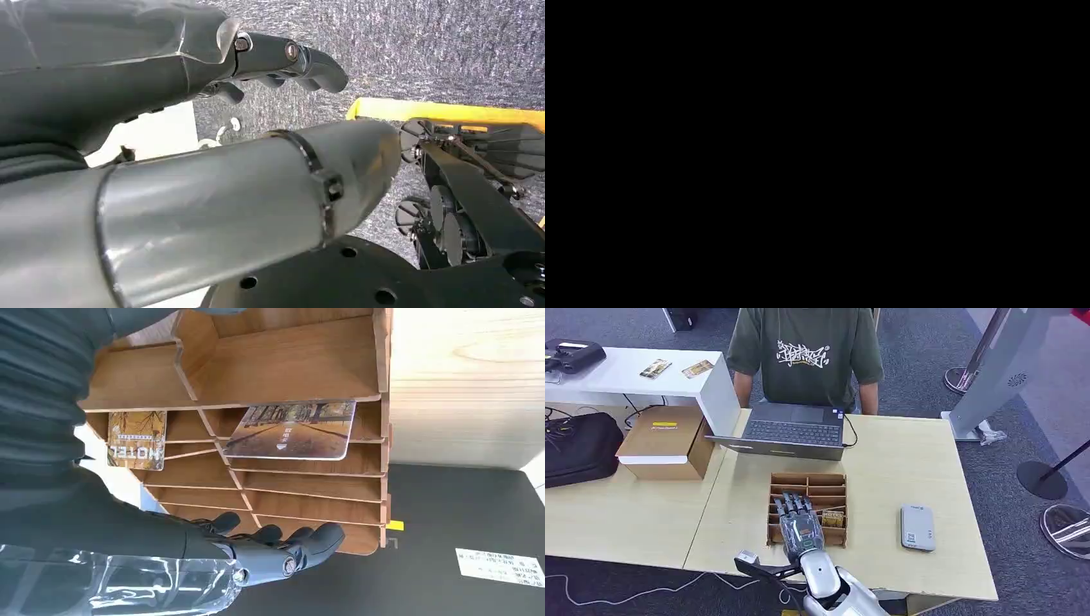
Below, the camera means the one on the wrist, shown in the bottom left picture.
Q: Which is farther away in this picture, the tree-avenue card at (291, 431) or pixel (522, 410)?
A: Pixel (522, 410).
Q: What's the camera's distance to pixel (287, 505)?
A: 215 millimetres.
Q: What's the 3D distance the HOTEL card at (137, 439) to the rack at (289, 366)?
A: 122 millimetres.
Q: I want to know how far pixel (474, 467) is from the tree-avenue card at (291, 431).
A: 335 millimetres.
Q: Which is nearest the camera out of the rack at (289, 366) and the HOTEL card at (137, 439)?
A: The rack.
